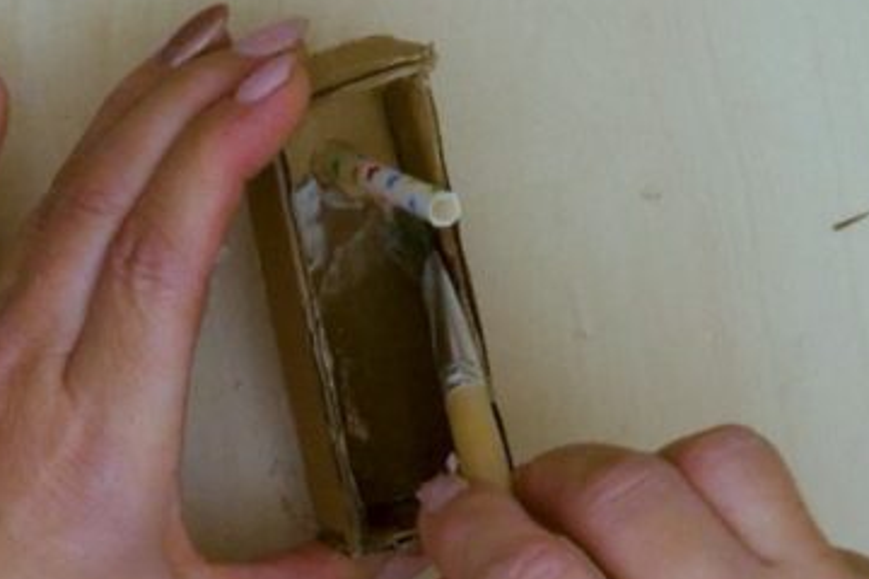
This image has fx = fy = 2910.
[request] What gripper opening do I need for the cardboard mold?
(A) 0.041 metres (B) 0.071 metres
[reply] A
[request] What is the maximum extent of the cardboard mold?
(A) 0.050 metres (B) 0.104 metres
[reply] B
